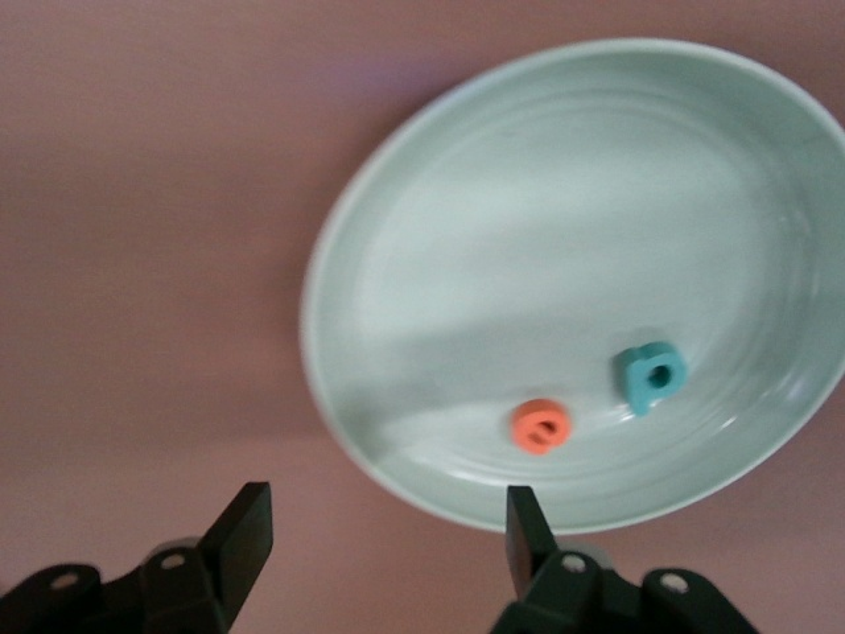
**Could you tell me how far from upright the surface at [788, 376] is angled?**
approximately 47°

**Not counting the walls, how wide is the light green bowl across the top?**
approximately 189mm

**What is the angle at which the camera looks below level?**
approximately 61°

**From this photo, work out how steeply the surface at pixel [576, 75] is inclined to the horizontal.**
approximately 46°

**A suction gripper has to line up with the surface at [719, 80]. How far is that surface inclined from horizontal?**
approximately 55°

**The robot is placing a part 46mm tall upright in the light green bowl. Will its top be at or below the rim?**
nope

